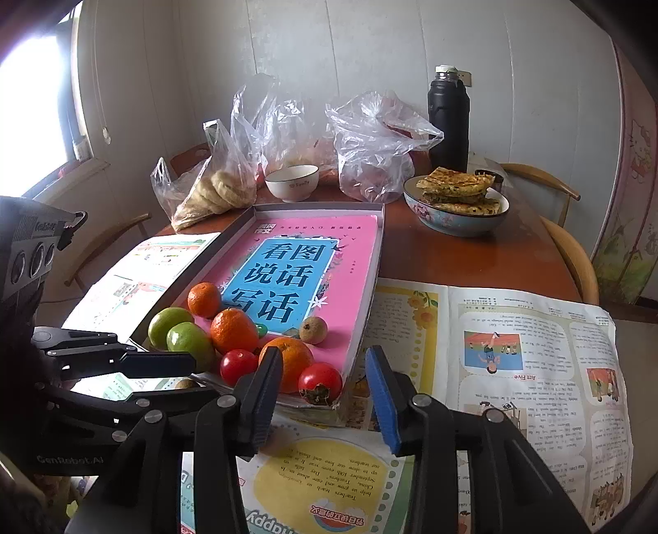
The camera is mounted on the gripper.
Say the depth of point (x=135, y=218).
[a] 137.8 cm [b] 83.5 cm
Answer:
b
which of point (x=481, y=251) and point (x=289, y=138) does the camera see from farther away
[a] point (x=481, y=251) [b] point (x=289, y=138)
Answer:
b
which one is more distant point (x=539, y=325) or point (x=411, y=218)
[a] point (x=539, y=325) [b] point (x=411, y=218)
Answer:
b
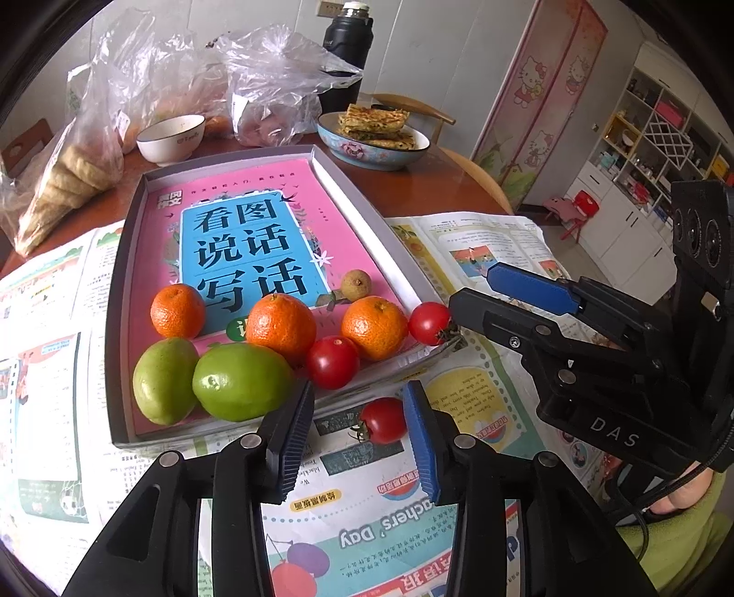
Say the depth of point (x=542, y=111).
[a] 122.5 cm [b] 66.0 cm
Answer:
a
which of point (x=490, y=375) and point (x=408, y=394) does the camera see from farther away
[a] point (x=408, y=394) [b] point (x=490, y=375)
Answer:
b
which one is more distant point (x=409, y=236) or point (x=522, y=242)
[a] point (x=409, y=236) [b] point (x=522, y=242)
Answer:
b
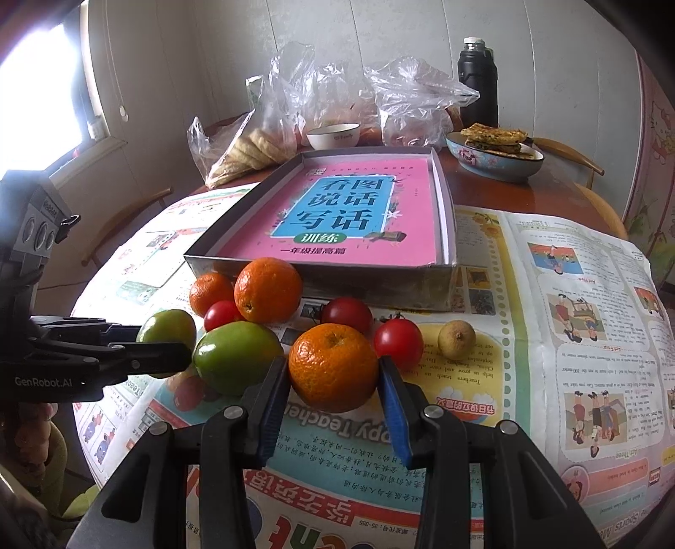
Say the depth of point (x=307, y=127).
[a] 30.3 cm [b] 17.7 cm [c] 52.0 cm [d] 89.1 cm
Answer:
c
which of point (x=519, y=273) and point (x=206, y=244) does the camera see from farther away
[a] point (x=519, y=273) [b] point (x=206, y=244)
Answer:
b
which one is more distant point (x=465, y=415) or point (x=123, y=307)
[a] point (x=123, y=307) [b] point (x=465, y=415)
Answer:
a
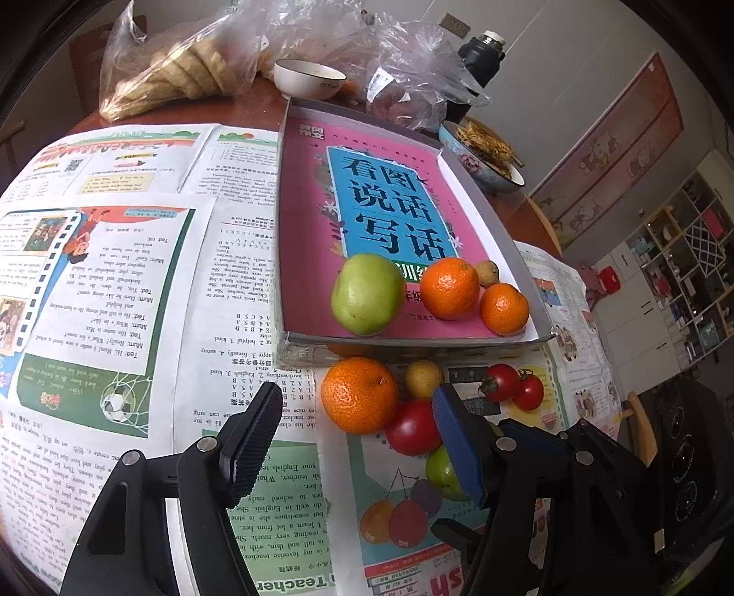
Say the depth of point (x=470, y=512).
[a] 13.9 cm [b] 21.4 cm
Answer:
a
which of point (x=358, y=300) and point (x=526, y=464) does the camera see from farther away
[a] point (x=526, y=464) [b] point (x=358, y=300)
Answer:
b
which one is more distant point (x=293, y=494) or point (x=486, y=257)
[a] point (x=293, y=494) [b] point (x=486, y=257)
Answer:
b
